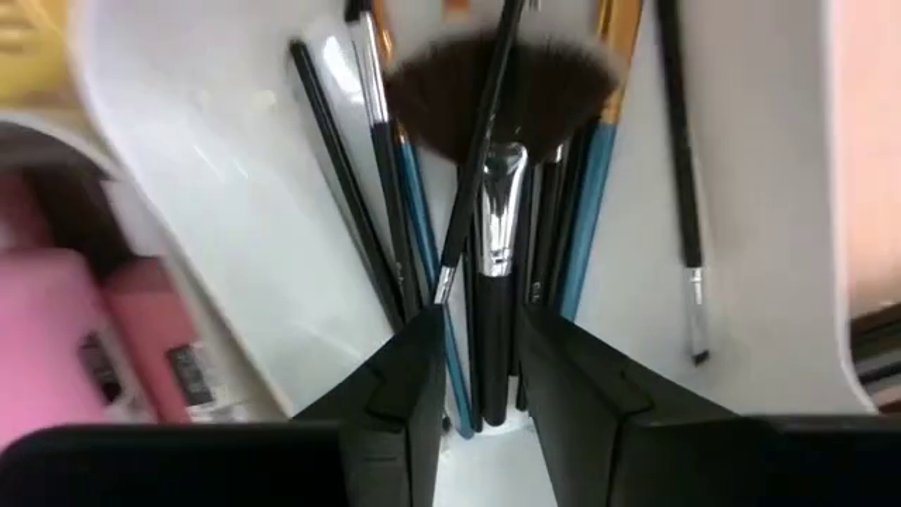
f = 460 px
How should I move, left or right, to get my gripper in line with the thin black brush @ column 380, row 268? Left.
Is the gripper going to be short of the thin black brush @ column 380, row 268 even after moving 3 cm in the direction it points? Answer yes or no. Yes.
